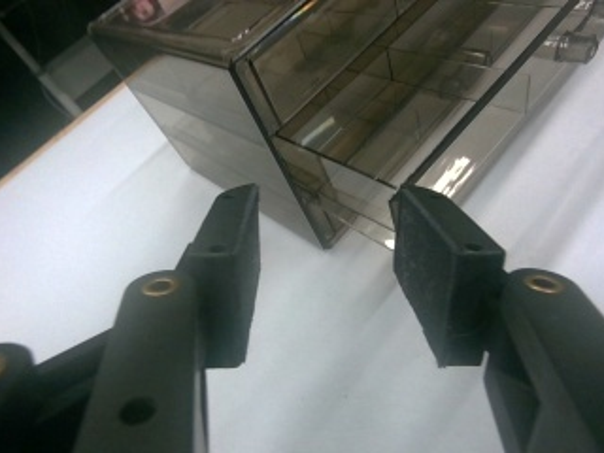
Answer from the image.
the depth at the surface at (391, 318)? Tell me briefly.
Looks like 6.5 inches.
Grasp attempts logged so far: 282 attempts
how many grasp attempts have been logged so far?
282 grasp attempts have been logged so far.
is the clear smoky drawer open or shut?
open, pulled out
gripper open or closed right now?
open
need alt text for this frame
Black gripper fingers in front of a smoky see-through drawer unit on a white surface.
